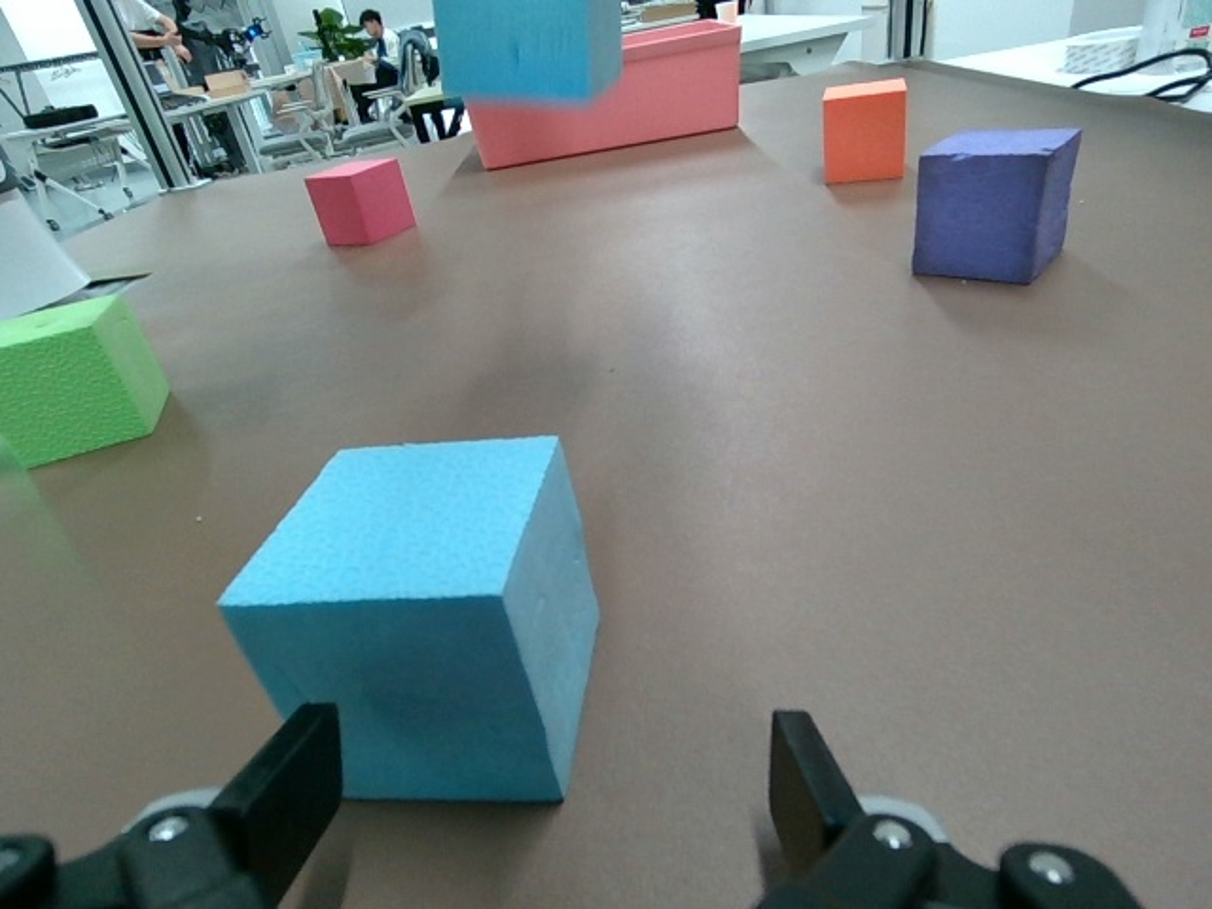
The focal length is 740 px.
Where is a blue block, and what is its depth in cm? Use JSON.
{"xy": [419, 595], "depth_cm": 13.6}
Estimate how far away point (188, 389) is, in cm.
42.1
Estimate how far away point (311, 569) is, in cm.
14.8
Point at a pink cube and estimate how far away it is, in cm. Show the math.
Pixel: (360, 197)
Edges: (319, 215), (406, 189)
Span in pixels = sqrt((406 - 319)^2 + (215 - 189)^2) = 91 px
Physical span ≈ 8.1 cm
Distance = focal length * physical span / span in pixels = 740 * 8.1 / 91 = 65.9 cm
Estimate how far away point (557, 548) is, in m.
0.171
